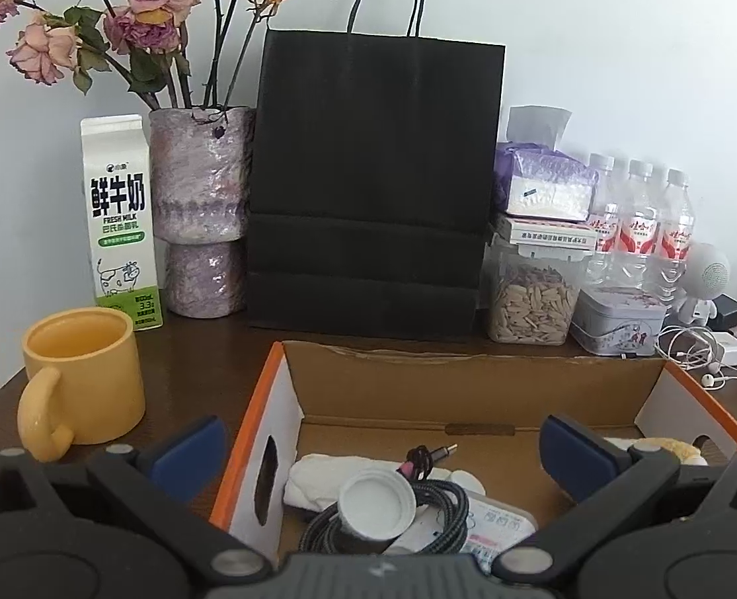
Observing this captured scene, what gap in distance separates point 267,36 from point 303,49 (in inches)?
1.64

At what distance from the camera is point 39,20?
335mm

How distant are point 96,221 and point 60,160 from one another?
0.845 ft

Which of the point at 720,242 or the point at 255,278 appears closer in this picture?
the point at 255,278

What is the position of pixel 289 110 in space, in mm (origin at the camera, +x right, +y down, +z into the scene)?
(-83, -196, 482)

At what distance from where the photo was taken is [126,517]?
0.237 ft

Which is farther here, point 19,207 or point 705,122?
point 19,207

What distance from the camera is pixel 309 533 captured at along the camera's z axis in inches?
9.70

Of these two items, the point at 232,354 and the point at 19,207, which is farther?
the point at 19,207

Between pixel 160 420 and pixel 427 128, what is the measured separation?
373 mm

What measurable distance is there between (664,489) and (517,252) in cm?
45.3

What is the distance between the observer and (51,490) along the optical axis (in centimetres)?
6.9

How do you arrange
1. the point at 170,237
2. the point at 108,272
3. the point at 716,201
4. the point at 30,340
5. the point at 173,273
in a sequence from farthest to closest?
the point at 716,201
the point at 173,273
the point at 170,237
the point at 108,272
the point at 30,340

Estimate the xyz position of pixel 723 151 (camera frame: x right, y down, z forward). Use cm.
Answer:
(52.8, -22.2, 57.3)

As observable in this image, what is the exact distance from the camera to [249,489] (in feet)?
0.775

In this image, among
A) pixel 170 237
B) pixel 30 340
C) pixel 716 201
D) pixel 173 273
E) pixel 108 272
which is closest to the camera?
pixel 30 340

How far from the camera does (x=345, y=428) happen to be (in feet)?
1.248

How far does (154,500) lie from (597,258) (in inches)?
24.36

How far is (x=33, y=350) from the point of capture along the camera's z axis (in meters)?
0.319

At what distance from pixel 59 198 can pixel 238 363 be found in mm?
420

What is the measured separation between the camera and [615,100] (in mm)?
559

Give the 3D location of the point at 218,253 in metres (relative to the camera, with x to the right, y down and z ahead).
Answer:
(-0.170, -0.052, 0.541)

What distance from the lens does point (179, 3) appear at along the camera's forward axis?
14.27 inches
